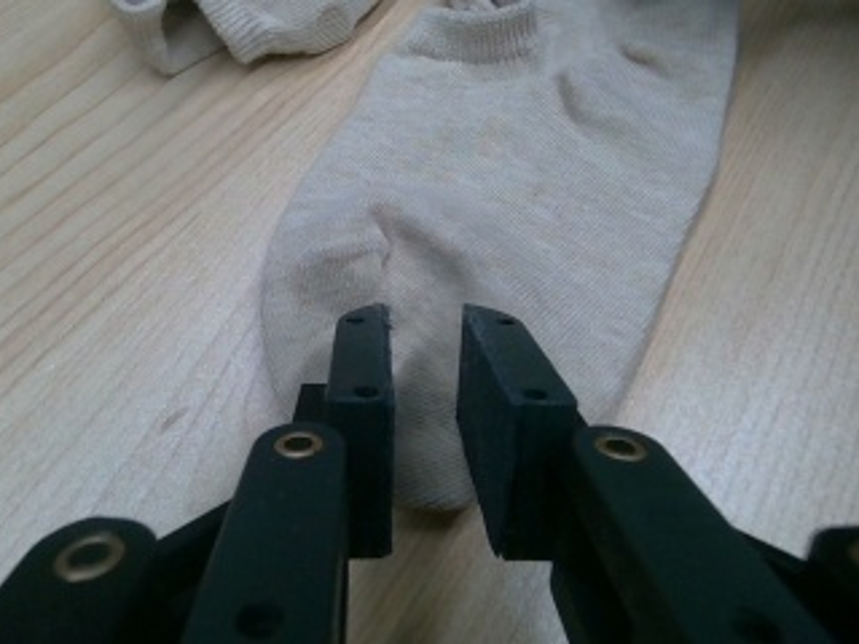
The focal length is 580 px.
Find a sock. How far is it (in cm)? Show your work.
Location: (503, 186)
Endpoints: (323, 155), (660, 289)
Span in pixels = sqrt((660 - 323)**2 + (289 - 155)**2) = 363 px
Physical span ~ 8.2 cm
Depth = focal length * physical span / span in pixels = 580 * 8.2 / 363 = 13.1 cm
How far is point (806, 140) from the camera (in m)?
0.148
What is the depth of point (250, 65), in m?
0.159
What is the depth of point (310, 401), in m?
0.086
